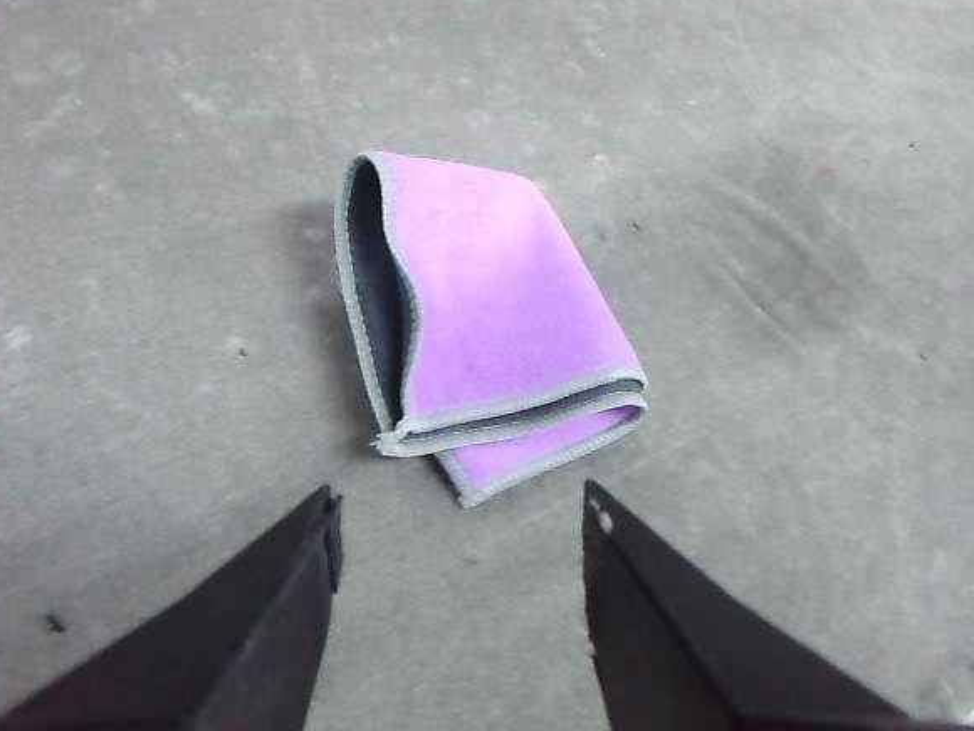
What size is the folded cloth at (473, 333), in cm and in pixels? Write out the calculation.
Real size ≈ 14.8 cm
Endpoints: (392, 152), (537, 474)
Size in pixels = √((537 − 392)² + (474 − 152)²) = 353 px
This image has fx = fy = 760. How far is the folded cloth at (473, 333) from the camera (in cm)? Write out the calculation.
Distance from the camera = focal length × real size / size in pixels = 760 × 14.8 / 353 = 31.9 cm
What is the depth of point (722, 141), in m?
0.469
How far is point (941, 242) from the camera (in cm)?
47.4
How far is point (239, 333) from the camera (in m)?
0.315
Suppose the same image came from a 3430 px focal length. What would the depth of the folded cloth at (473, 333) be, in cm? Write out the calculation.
Distance from the camera = focal length × real size / size in pixels = 3430 × 14.8 / 353 = 143.8 cm
